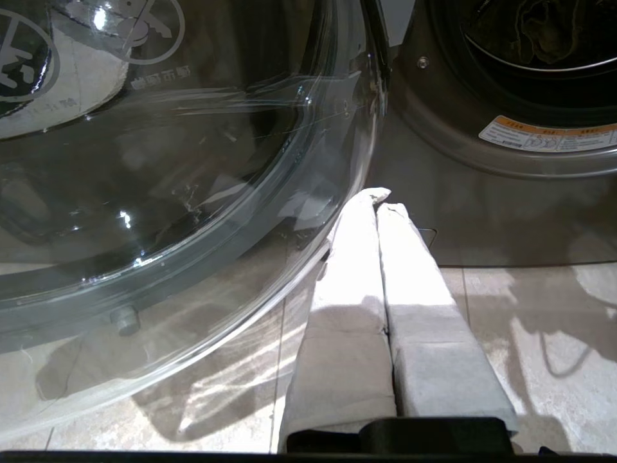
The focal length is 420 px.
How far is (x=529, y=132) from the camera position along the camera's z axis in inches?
20.21

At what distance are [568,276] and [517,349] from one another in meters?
0.194

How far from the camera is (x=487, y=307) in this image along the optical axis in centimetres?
74.5

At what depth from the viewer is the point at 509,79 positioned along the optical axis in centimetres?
49.0

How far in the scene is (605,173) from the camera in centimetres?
52.8

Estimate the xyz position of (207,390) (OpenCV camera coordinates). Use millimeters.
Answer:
(-163, 259, 686)

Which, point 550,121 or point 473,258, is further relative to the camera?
point 473,258

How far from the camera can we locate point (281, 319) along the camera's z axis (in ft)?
2.443

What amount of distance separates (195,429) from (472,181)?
1.824 ft

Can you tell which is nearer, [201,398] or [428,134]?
[428,134]

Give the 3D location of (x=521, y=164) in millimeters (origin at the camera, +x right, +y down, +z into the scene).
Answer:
(281, -88, 532)

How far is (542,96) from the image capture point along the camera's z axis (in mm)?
494

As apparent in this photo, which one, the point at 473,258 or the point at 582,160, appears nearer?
the point at 582,160

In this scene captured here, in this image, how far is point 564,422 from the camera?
641 mm

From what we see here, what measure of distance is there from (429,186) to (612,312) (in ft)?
1.578

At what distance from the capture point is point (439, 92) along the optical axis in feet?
1.538

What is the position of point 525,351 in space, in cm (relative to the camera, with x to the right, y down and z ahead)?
(38.0, 21.1, 70.2)

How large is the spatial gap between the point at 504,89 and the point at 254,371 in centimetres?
55.8

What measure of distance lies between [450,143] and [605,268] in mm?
524

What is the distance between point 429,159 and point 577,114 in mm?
189

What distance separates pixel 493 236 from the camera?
2.199ft
